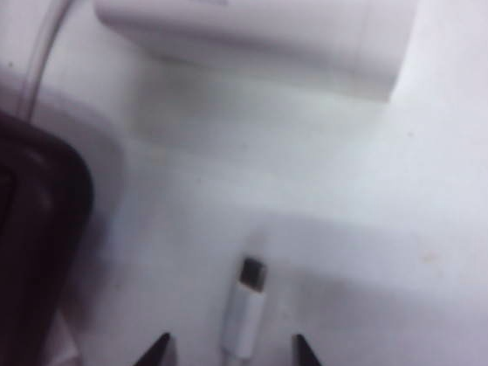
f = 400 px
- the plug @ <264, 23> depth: 79 millimetres
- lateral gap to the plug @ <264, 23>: right 8 millimetres
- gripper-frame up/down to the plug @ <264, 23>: up 68 millimetres
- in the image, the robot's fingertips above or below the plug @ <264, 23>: below
